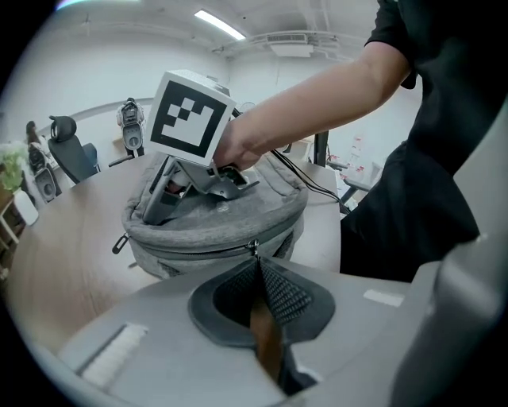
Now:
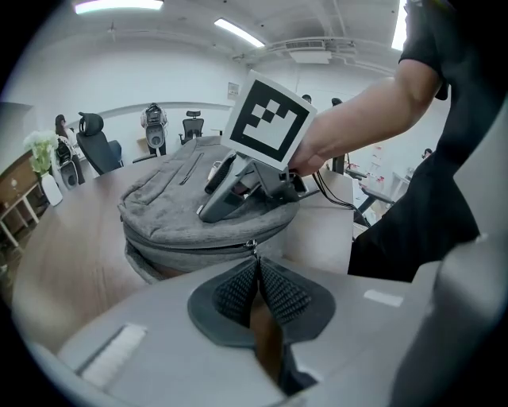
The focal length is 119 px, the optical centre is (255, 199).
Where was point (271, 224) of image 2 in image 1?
[262, 229]
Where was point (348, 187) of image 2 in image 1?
[331, 180]
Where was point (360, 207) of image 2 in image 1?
[343, 197]
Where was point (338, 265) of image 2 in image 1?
[330, 261]
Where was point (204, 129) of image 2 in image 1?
hidden
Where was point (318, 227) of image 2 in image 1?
[307, 223]
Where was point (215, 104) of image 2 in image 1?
hidden
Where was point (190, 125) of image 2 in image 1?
hidden
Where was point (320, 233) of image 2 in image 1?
[309, 229]
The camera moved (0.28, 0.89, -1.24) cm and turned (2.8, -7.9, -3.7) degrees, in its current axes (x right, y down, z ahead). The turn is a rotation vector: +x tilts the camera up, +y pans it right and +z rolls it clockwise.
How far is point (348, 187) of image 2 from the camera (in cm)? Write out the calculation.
Match in image 1: (331, 180)
Lens distortion: too large to triangulate
Depth ~ 36.6 cm
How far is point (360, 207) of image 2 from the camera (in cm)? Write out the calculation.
Match in image 1: (343, 197)
Lens distortion: too large to triangulate
Depth ~ 66.5 cm
